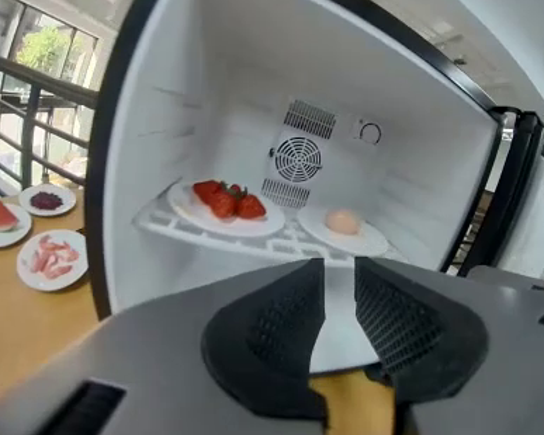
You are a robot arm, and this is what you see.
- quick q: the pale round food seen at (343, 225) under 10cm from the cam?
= No.
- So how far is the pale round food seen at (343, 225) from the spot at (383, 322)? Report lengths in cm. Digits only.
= 23.0
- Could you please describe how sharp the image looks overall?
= The image is slightly soft and grainy, with limited fine detail.
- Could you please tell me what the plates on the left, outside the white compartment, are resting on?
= A light brown wooden-looking surface
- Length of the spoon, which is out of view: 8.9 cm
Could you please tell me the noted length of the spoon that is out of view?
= The spoon's noted length is 8.9 cm.
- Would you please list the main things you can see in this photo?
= Gripper, small open fridge, plates, strawberries, other food, railing, window
